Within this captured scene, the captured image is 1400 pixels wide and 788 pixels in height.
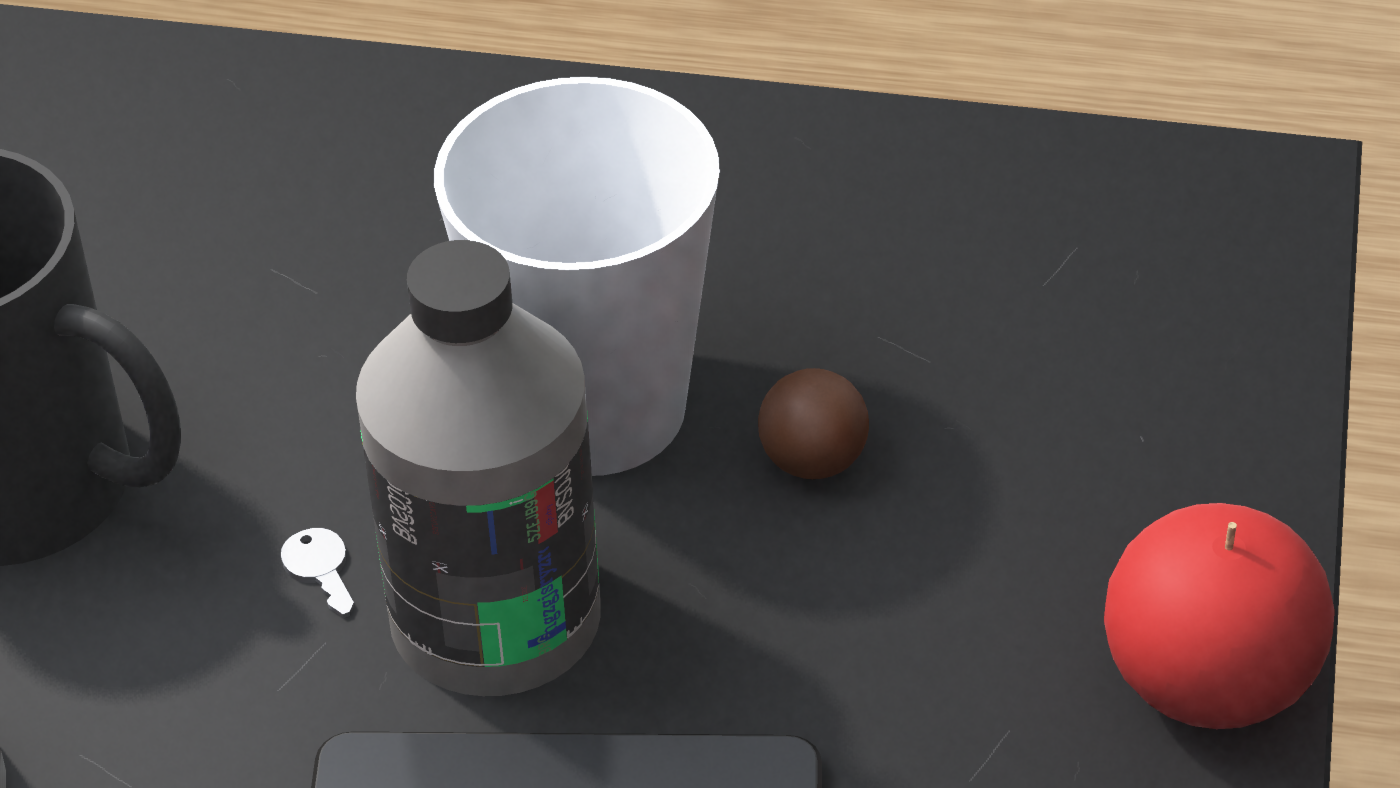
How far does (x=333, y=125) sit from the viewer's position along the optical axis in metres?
1.186

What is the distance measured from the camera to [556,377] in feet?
3.047

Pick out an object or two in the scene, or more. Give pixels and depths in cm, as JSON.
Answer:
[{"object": "mug", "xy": [63, 379], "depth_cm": 99.7}, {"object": "ball", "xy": [813, 423], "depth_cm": 102.9}]

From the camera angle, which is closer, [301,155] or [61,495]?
[61,495]

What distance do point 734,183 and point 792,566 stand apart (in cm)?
18.8

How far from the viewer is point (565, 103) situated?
1035 millimetres

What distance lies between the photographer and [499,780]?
3.153ft

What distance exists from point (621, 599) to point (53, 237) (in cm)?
22.1

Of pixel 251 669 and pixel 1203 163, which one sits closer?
pixel 251 669

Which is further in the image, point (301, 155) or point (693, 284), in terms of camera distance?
point (301, 155)

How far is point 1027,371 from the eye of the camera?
1088mm

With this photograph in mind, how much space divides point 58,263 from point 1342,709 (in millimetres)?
987

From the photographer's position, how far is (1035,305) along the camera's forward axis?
1111mm

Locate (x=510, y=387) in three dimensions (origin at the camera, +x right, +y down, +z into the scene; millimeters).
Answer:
(-56, -2, 916)

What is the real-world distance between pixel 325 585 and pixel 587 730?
0.106 m

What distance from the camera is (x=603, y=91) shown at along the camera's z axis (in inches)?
40.61

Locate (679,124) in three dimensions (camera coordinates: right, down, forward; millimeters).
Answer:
(-7, -88, 1022)

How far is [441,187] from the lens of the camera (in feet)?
3.269
